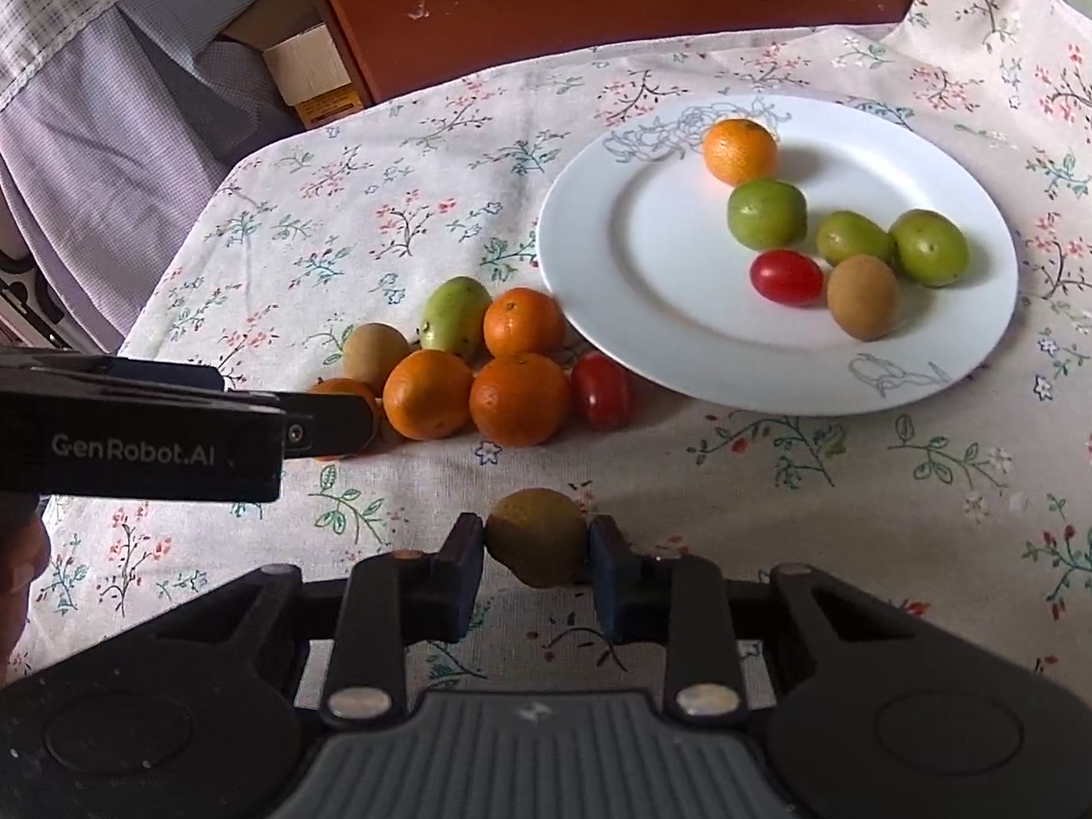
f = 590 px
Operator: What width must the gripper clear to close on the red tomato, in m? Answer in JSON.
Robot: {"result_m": 0.020}
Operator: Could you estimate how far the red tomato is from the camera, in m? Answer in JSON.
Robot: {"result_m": 0.183}
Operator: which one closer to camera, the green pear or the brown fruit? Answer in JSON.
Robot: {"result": "brown fruit"}
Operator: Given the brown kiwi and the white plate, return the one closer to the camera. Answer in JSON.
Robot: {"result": "brown kiwi"}
